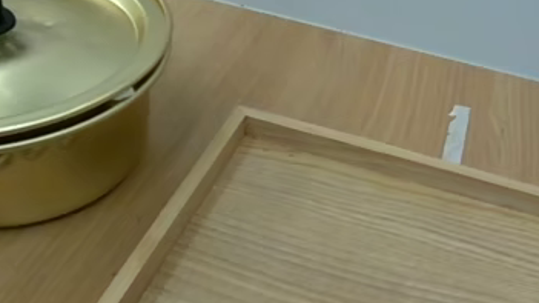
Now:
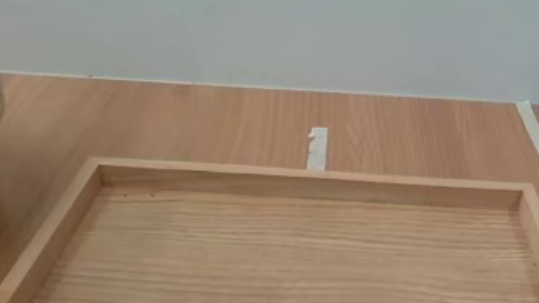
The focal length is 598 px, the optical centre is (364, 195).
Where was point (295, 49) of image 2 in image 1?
[452, 17]
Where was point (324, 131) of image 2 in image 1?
[466, 112]
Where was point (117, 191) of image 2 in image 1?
[258, 144]
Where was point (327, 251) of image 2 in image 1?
[454, 254]
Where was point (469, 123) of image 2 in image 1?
out of view
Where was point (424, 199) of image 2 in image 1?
out of view
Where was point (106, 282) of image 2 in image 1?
[240, 242]
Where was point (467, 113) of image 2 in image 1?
out of view
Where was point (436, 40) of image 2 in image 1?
out of view
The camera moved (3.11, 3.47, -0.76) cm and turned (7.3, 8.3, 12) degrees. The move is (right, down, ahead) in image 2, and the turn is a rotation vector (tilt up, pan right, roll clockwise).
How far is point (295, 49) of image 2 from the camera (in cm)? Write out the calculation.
In image 1: (452, 17)
Lens distortion: small
Corrected for the turn = (452, 17) rotated by (-7.3, -8.3, -12) degrees = (334, 93)
Shift in y = 93 − 49 = 44 px
Pixels from centre = 93 − 195 = -102 px
Depth = (focal length × move down − pixels from centre × move ahead) ÷ shift = (598 × 3.47 − (-102) × (-0.76)) ÷ 44 = (2075.06 − 77.52) ÷ 44 = 1997.54 ÷ 44 = 45.4 cm
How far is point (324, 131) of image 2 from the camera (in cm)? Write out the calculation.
In image 1: (466, 112)
Lens distortion: small
Corrected for the turn = (466, 112) rotated by (-7.3, -8.3, -12) degrees = (367, 179)
Shift in y = 179 − 131 = 48 px
Pixels from centre = 179 − 195 = -16 px
Depth = (focal length × move down − pixels from centre × move ahead) ÷ shift = (598 × 3.47 − (-16) × (-0.76)) ÷ 48 = (2075.06 − 12.16) ÷ 48 = 2062.9 ÷ 48 = 43.0 cm
